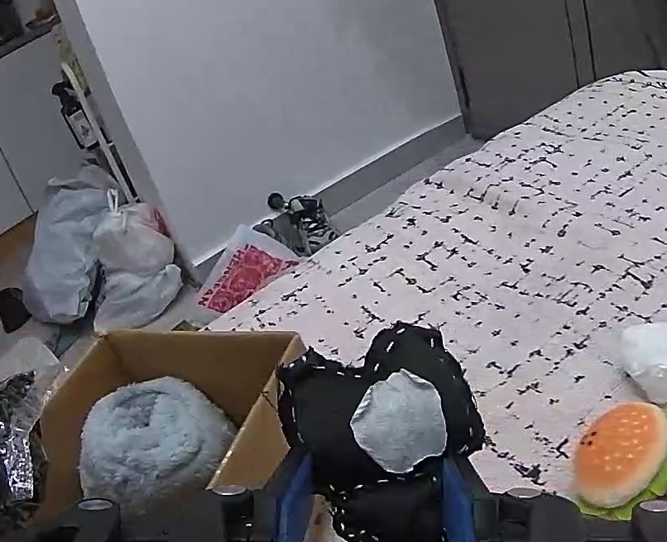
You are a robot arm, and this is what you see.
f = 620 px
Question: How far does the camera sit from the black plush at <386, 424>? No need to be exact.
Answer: 5 in

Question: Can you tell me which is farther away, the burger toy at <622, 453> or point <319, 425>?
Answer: the burger toy at <622, 453>

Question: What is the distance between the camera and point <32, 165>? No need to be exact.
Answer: 91 in

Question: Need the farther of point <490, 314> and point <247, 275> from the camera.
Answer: point <247, 275>

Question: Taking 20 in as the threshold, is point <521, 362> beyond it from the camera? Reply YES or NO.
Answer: NO

